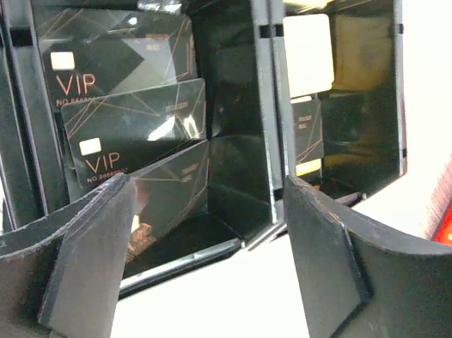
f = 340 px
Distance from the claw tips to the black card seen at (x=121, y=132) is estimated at seven centimetres.
